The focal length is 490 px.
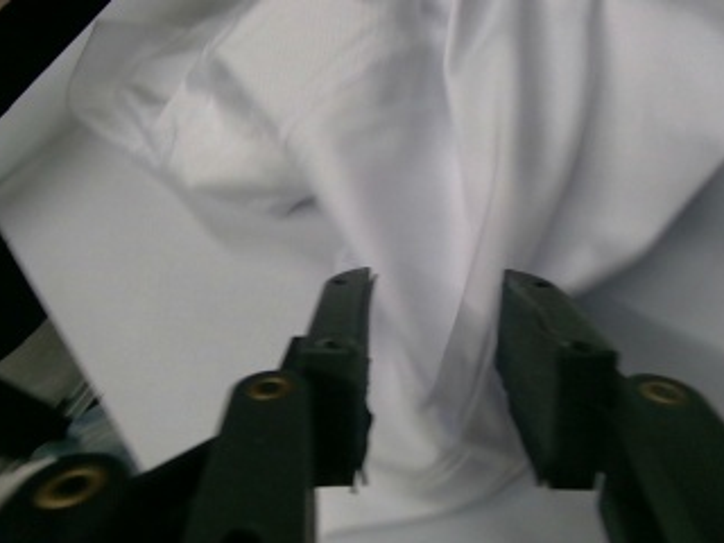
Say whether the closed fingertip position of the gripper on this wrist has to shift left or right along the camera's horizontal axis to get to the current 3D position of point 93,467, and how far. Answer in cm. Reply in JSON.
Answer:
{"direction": "left", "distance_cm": 4.6}

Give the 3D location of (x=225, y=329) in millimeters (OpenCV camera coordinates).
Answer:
(-59, 25, 217)

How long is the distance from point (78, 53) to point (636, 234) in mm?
527

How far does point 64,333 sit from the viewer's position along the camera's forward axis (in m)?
0.279

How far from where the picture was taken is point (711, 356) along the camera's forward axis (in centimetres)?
12.3

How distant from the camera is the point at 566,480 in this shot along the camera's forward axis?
71 mm

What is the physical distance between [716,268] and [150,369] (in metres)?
0.223

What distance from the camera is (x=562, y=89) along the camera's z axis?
0.137m

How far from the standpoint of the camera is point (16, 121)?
47.3 centimetres

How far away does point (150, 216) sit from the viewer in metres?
0.290

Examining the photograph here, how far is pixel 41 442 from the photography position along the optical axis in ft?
1.770

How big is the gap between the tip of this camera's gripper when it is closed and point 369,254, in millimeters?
35

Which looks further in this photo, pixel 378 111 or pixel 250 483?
pixel 378 111

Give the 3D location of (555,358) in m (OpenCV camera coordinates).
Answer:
(0.029, 0.013, 0.072)

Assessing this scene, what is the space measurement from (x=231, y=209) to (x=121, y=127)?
0.162m

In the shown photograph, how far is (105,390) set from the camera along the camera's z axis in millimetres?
239

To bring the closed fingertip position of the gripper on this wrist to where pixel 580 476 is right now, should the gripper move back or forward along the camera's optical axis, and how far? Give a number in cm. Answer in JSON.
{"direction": "back", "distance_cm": 4.2}

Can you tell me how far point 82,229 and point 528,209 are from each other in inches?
11.59

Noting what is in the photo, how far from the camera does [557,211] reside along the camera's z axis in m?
0.133

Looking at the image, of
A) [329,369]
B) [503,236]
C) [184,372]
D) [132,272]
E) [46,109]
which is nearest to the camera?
[329,369]

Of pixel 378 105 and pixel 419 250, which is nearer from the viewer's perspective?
pixel 419 250

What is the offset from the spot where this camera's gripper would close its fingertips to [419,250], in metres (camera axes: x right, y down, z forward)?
(0.002, -0.013, 0.028)

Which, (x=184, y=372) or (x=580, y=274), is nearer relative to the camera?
(x=580, y=274)

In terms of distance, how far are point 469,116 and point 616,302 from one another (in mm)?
68

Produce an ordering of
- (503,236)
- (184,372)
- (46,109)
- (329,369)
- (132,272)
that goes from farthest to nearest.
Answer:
(46,109) > (132,272) > (184,372) > (503,236) > (329,369)

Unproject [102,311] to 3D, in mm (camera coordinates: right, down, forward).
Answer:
(-138, 21, 270)

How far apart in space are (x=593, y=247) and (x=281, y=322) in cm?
12.3
